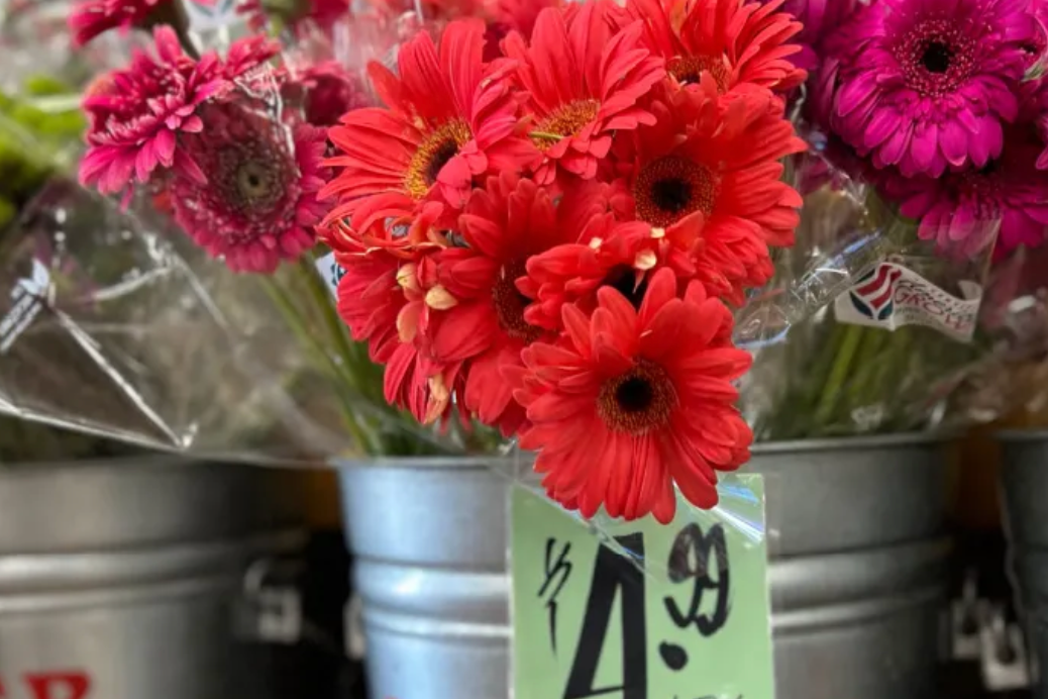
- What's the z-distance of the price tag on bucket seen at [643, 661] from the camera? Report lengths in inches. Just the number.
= 36
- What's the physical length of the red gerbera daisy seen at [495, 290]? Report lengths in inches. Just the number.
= 4
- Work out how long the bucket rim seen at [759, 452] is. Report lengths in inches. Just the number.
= 11
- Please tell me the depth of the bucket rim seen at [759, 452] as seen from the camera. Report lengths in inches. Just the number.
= 35
